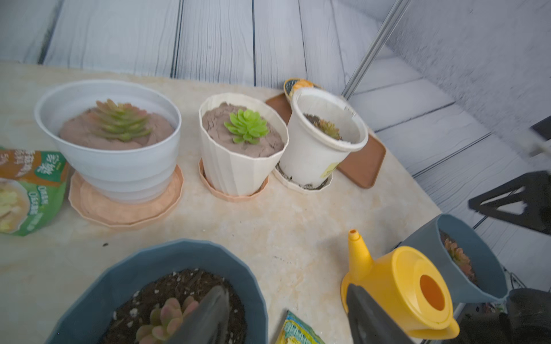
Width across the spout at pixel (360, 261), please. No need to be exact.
Roughly 3 centimetres
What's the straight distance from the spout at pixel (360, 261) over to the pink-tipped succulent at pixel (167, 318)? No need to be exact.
Roughly 24 centimetres
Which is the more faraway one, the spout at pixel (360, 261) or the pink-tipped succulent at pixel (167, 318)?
The spout
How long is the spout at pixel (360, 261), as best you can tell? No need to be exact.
Roughly 6 centimetres
